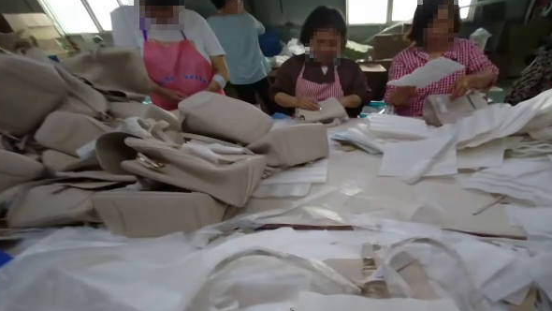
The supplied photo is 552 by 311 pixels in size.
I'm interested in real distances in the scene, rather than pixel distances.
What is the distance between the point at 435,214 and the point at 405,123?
2.243 ft

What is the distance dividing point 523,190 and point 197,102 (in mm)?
1019

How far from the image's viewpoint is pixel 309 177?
0.92 meters

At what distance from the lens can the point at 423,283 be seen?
39.3cm

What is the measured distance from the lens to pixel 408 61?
5.093 ft

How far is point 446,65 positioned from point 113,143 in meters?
1.26

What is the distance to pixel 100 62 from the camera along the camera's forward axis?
1238 millimetres

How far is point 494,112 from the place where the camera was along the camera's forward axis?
0.92m

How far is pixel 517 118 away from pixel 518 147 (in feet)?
0.37

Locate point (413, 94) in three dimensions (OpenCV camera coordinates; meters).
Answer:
(0.696, -0.403, 1.538)

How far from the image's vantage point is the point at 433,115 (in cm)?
134.0

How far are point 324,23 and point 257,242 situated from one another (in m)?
1.50

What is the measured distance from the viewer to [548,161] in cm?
70.6

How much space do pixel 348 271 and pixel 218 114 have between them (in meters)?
0.80

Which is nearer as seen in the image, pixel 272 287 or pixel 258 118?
pixel 272 287

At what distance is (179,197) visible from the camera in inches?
25.97

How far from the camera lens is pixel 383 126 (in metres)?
1.14

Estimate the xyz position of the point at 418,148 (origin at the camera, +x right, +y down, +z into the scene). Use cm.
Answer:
(46.7, -4.1, 93.7)

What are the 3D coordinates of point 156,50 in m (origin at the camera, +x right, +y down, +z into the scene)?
(-0.500, -0.579, 1.723)
